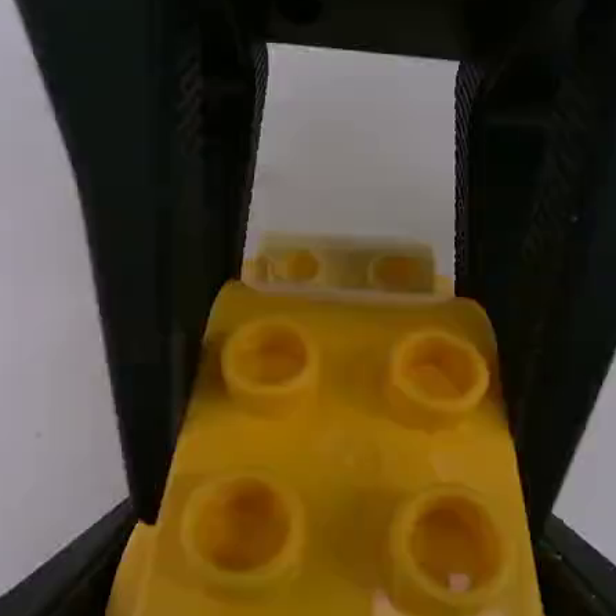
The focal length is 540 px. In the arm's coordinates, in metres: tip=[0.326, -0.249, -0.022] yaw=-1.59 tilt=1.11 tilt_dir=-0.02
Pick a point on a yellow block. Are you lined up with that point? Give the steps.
Yellow block: at (341, 511)
Where the gripper would land if it went straight down: (324, 519)
Gap right in the picture ≈ 0.001 m
Gap up in the picture ≈ -0.013 m
Picture right, in the arm's axes = (cos(yaw), sin(yaw)) = (cos(-1.59), sin(-1.59)) = (-0.019, -1.000)
Picture up, in the arm's axes = (-sin(yaw), cos(yaw)) = (1.000, -0.019)
Move = gap right · picture right + gap up · picture up = 0.001 · (-0.019, -1.000) + (-0.013) · (1.000, -0.019) = (-0.013, -0.001) m
New position = tip + move = (0.326, -0.249) + (-0.013, -0.001) = (0.313, -0.250) m
Distance to move = √((-0.013)² + (-0.001)²) = 0.013 m
Lined up (within 0.02 m)? 0.013 < 0.02, so yes
